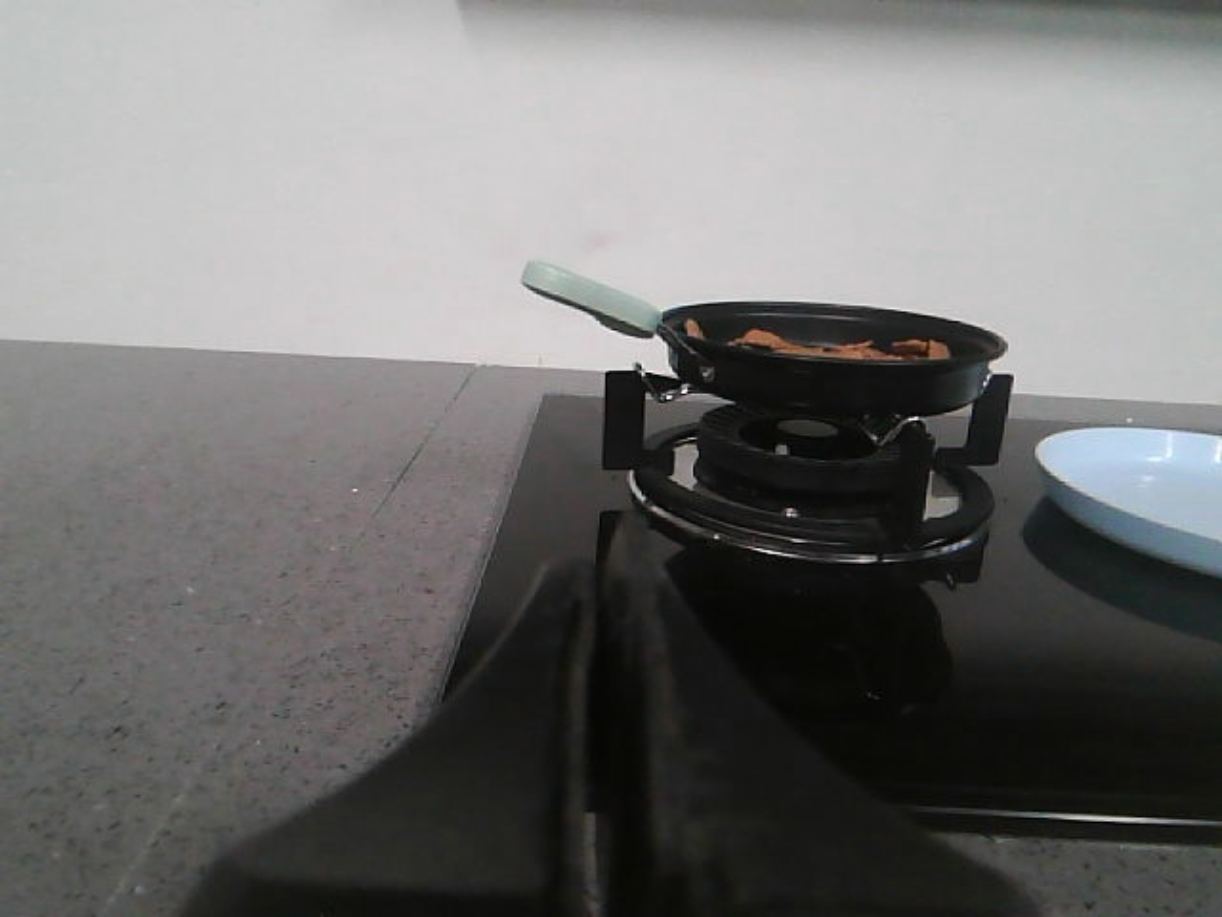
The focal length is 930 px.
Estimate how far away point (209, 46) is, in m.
0.679
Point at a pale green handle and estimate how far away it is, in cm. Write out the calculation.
Location: (590, 298)
Opposite edges: (524, 273), (657, 326)
Size in pixels = sqrt((657 - 524)**2 + (326 - 273)**2) = 143 px
Physical size ~ 6.0 cm
Distance from the camera = focal length * physical size / size in pixels = 930 * 6.0 / 143 = 39.0 cm
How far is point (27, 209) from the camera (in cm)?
71.7
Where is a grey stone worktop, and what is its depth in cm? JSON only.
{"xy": [212, 556], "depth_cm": 39.0}
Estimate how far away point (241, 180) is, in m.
0.708
